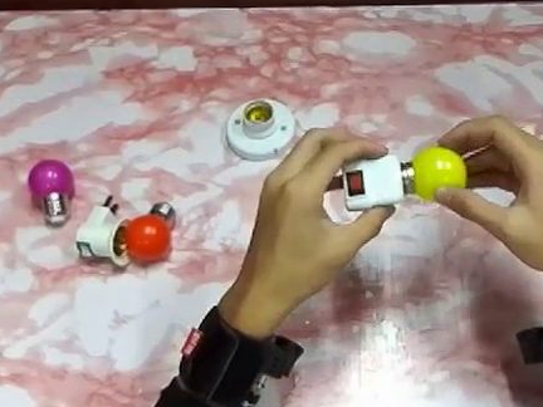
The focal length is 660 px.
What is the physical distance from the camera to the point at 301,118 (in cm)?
73.1

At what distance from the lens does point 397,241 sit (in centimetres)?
64.9

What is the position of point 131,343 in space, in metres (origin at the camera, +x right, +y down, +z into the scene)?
(-0.127, 0.128, 0.622)

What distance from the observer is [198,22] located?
82.1cm

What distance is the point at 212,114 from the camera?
0.745m

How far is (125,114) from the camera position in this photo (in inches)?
29.78

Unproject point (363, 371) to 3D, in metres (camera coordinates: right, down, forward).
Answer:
(0.082, 0.149, 0.589)

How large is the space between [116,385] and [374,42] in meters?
0.473

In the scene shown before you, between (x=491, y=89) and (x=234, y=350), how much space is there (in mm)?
454

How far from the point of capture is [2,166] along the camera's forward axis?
73.5cm

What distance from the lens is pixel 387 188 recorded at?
19.68 inches

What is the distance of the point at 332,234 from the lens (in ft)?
1.559

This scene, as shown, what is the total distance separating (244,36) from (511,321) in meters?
0.449

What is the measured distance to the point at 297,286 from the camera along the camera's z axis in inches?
18.48

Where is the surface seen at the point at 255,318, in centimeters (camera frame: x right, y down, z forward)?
(-1.1, 8.0, 46.9)
